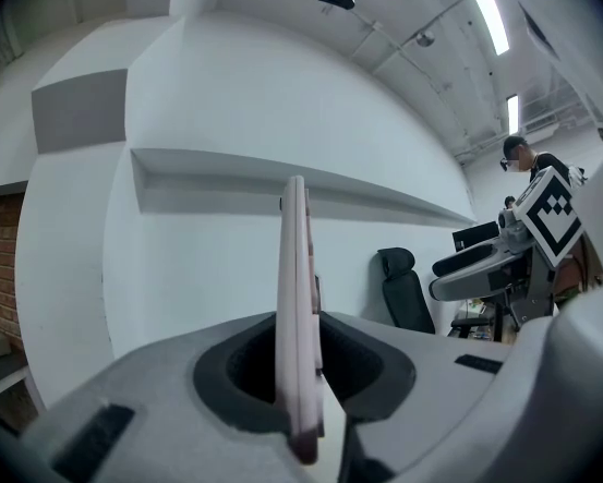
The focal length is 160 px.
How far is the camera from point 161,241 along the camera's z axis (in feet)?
1.498

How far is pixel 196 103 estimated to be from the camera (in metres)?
0.403

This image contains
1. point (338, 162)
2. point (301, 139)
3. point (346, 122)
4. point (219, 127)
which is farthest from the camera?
point (346, 122)

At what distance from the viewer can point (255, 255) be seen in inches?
23.81

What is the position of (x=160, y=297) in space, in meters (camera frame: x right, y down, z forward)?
(-0.458, 0.189, 0.431)

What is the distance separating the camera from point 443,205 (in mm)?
1336

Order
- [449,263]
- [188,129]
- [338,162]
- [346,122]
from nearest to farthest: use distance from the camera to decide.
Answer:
[449,263] → [188,129] → [338,162] → [346,122]

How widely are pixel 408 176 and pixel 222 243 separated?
1.230 meters

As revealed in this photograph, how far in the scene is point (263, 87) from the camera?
0.542 meters

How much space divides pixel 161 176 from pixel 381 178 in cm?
101.6

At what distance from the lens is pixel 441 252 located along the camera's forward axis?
58.08 inches

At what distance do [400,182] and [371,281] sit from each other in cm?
64.8

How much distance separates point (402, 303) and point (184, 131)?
119.3cm

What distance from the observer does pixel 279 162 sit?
533mm

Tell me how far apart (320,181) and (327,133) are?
0.236 meters

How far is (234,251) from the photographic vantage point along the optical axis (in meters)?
0.572

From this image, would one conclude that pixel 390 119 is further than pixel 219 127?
Yes

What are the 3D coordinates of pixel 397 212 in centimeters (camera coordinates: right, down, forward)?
(72.2, -21.4, 112.1)

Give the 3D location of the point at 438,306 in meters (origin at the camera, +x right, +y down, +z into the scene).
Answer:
(1.339, 0.663, 1.290)

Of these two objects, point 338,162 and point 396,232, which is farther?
point 396,232

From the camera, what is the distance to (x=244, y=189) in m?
0.618

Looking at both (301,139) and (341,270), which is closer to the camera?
(301,139)

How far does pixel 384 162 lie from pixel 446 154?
108.75 inches
